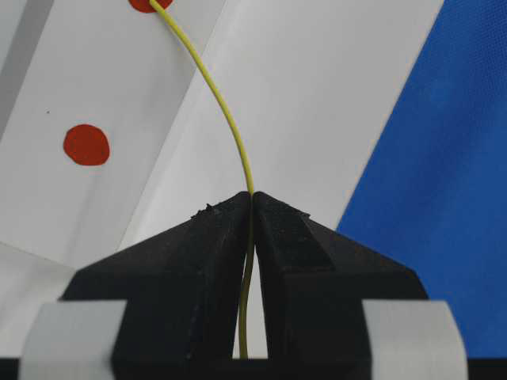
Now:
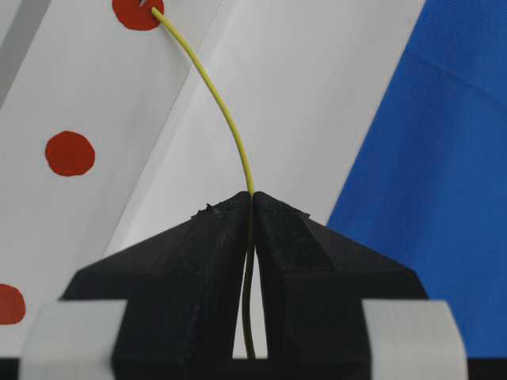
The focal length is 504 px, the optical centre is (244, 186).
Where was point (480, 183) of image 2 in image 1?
out of view
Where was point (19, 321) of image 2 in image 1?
[103, 163]
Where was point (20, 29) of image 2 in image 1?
out of view
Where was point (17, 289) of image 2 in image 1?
[100, 130]
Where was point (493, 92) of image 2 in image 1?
out of view
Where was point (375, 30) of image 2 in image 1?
out of view
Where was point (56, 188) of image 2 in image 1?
[136, 26]
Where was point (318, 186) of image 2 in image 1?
[391, 46]
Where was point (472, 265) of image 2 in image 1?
out of view
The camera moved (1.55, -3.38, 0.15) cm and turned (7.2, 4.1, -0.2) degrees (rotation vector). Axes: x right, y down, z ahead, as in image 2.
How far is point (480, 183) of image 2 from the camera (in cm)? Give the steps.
Match in image 1: out of view, so can't triangulate
Depth ≈ 25.9 cm
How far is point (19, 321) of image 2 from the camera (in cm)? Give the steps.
Match in image 1: (103, 163)
Lens distortion: small
With the camera's turn undone = (103, 163) rotated by (-7.2, -4.1, 0.2) degrees = (63, 226)
Shift in y = 226 - 321 = -95 px
Pixels from centre = 226 - 186 = 40 px
Depth = (focal length · move down - pixels from centre · move ahead) / shift = (504 · (-3.38) - 40 · 0.15) / (-95) = (-1703.52 - 6) / (-95) = -1709.52 / (-95) = 18.0 cm
